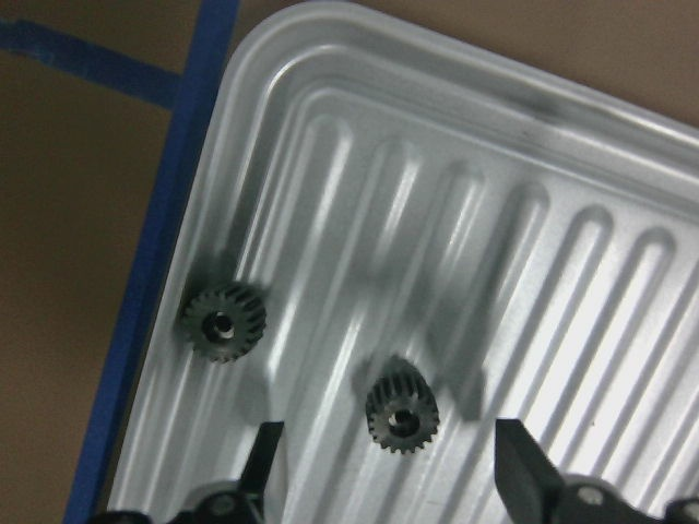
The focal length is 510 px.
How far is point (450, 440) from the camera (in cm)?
16.2
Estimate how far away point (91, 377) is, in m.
0.163
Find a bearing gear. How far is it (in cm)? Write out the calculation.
Location: (224, 317)
Opposite edges: (190, 338), (262, 306)
Span in the image = √((262 − 190)² + (338 − 306)²) = 79 px
True span ≈ 2.1 cm
Depth = focal length × true span ÷ span in the image = 510 × 2.1 ÷ 79 = 13.6 cm
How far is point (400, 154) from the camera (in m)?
0.143
